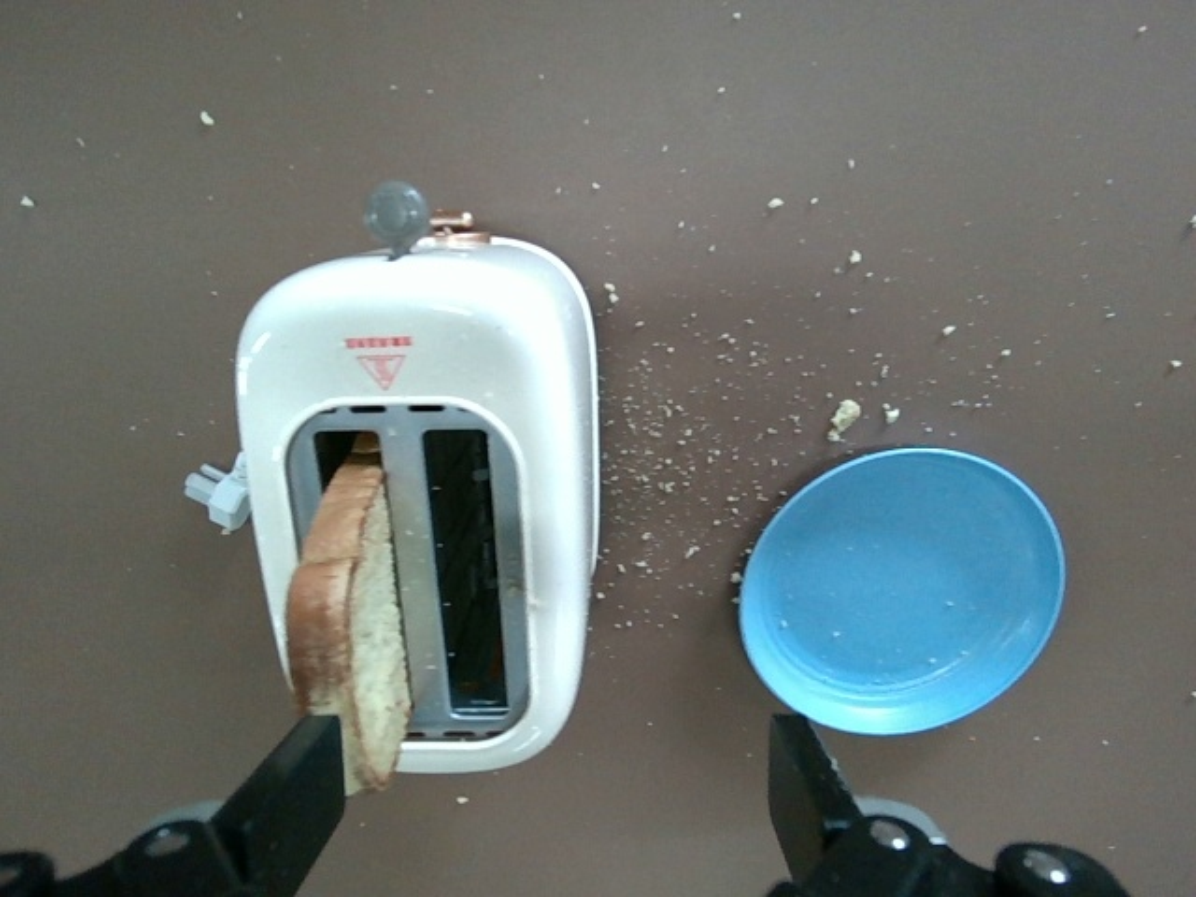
Tell me the distance between the camera and the white toaster at (x=533, y=355). Roughly is fine. Use a full sentence.
The white toaster at (x=533, y=355) is at a depth of 26 cm.
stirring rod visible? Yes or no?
No
